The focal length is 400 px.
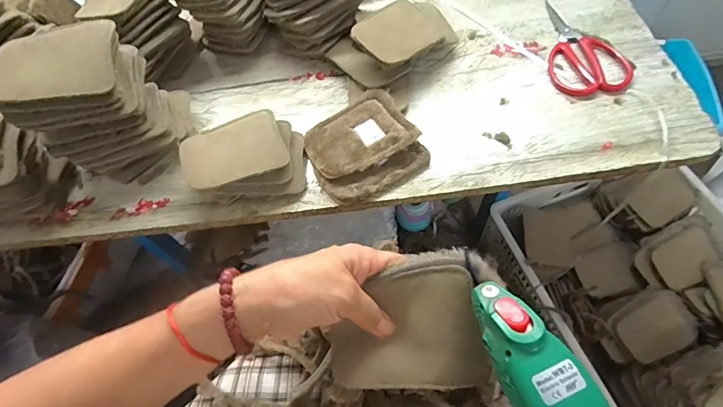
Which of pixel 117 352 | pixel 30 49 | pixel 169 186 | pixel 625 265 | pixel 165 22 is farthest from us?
pixel 625 265

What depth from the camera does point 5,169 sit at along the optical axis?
42.1cm

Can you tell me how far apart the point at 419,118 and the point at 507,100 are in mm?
117

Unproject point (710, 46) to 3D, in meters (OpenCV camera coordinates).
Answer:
(1.075, -0.483, 1.238)

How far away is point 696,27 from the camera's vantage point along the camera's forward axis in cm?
122.5

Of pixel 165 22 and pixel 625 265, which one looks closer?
pixel 165 22

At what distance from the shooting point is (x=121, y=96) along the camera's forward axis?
40.0 cm

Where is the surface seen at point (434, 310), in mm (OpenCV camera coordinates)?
(52, 75, 283)

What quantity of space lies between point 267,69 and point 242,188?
0.230 meters

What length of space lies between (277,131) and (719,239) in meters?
0.905

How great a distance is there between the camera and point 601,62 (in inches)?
21.27

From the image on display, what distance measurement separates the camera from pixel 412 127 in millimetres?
477

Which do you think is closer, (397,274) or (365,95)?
(397,274)

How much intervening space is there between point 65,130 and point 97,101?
0.082 metres

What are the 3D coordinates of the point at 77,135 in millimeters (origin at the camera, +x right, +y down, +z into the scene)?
(-310, -75, 439)

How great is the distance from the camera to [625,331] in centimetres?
73.3

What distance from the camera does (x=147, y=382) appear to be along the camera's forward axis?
0.261 meters

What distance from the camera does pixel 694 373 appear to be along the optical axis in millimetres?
650

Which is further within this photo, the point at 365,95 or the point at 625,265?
the point at 625,265

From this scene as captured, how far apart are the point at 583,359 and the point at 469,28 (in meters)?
0.583

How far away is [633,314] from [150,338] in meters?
0.809

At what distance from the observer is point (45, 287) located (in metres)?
0.860

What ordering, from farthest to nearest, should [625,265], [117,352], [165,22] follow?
[625,265] → [165,22] → [117,352]
